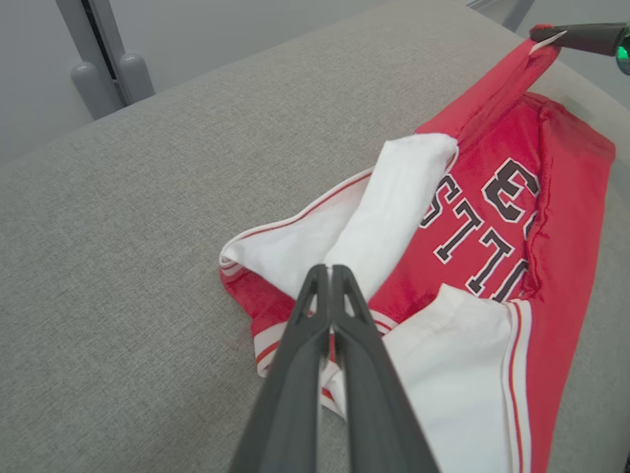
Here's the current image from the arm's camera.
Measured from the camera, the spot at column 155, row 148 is 26.7 cm away.
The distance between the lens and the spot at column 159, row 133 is 27.8 cm.
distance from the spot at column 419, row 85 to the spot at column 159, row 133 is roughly 28.1 cm
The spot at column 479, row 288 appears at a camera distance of 23.1 cm.
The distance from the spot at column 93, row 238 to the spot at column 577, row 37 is 45.4 cm.
